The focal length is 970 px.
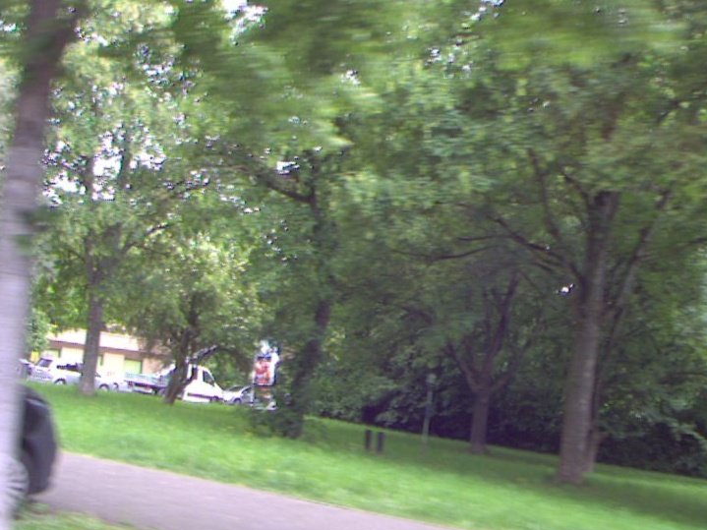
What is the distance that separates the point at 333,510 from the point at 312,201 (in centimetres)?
1599

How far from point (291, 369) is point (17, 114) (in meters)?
19.3

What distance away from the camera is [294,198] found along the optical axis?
2522 centimetres

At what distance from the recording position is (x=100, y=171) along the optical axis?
118ft

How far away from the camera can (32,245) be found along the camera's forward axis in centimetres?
521

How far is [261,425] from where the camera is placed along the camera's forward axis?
82.2ft

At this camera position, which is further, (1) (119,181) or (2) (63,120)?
(1) (119,181)

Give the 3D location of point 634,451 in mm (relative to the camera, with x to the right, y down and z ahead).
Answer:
(11794, 7568, 40336)

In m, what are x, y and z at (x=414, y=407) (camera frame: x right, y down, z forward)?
(3.00, 6.73, 47.25)

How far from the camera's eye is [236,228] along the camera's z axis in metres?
22.7

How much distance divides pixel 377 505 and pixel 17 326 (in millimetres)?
6059

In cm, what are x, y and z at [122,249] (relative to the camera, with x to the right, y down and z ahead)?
(-774, -46, 3276)

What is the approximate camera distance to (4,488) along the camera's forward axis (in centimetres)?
513

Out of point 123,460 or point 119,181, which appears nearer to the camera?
point 123,460

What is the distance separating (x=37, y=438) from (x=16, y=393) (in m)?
2.87

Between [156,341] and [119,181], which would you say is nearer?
[119,181]

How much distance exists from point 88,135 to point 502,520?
615 centimetres

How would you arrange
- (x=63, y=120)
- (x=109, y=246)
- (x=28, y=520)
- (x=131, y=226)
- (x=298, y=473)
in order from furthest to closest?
(x=109, y=246)
(x=131, y=226)
(x=298, y=473)
(x=28, y=520)
(x=63, y=120)

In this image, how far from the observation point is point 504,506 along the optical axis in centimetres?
1061

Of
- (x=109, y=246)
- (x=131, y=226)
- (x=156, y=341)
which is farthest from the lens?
(x=156, y=341)

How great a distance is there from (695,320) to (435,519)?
16002 millimetres

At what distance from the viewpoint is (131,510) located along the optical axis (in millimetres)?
8441

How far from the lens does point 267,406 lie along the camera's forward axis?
2424cm
